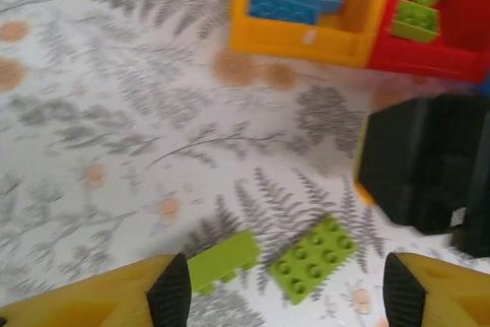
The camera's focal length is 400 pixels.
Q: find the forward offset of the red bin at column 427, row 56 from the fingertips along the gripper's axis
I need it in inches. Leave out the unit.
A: 11
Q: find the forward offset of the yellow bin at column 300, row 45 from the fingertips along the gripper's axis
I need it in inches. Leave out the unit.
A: 10
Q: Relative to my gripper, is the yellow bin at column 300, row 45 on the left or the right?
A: right
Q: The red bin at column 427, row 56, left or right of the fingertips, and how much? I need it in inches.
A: right by 5
